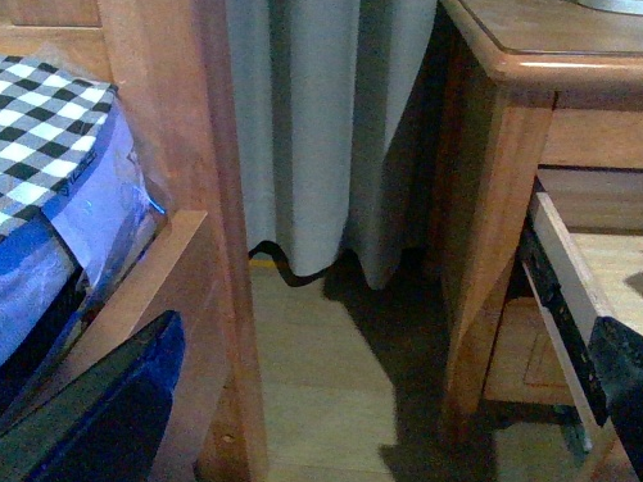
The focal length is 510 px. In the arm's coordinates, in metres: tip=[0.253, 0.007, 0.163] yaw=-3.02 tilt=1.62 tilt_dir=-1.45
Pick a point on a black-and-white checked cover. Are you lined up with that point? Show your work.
Black-and-white checked cover: at (7, 157)
Going straight down, the gripper lands: below the picture
Error right in the picture: about -0.164 m
Error up in the picture: about 0.148 m
Picture right, in the arm's axes = (cos(yaw), sin(yaw)) = (cos(-3.02), sin(-3.02)) = (-0.993, -0.121)
Picture up, in the arm's axes = (-sin(yaw), cos(yaw)) = (0.121, -0.993)
Move = error right * picture right + error up * picture up = -0.164 * (-0.993, -0.121) + 0.148 * (0.121, -0.993) = (0.181, -0.127) m
Goal = tip + move = (0.253, 0.007) + (0.181, -0.127) = (0.434, -0.120) m
Distance to move = sqrt(0.181^2 + (-0.127)^2) = 0.221 m
Lined up (within 0.02 m)? 0.221 >= 0.02, so no
